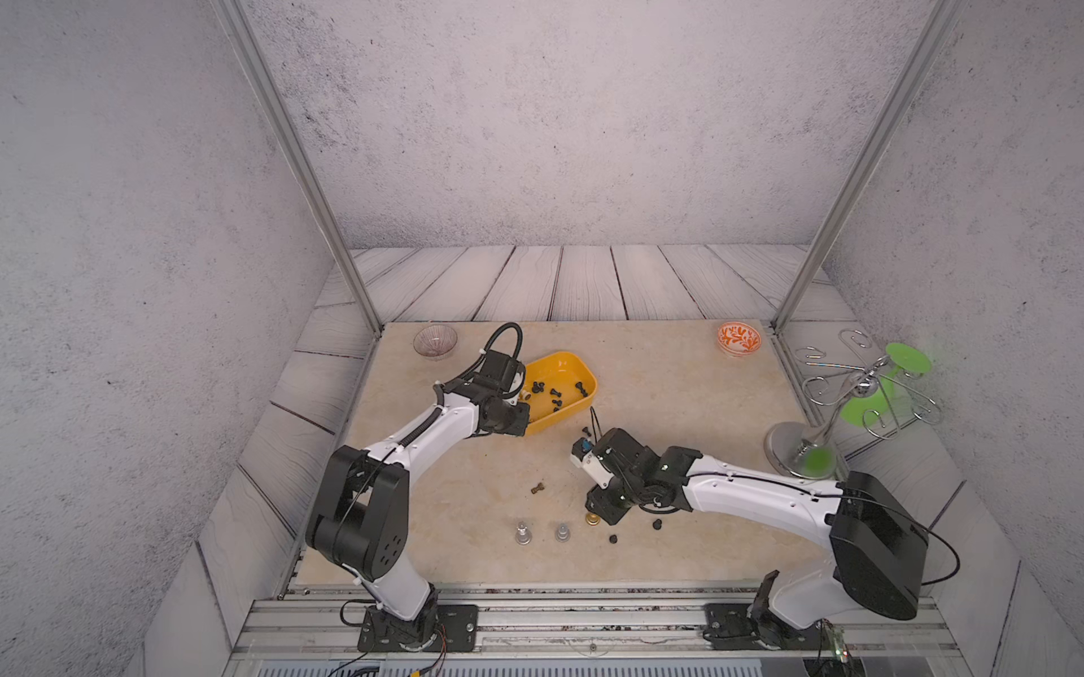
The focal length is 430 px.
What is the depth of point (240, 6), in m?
0.714
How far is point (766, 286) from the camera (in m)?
1.181
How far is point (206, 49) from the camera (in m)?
0.675
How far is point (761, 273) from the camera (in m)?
1.150
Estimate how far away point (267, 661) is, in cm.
71.8
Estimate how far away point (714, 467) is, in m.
0.571
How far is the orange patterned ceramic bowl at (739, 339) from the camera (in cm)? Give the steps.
Real size: about 11.3 cm
Edges: (717, 339), (761, 339)
Size in the image = 761 - 717 = 44 px
Depth = focal length * real size / size in the image = 430 * 11.3 / 44 = 110.4 cm
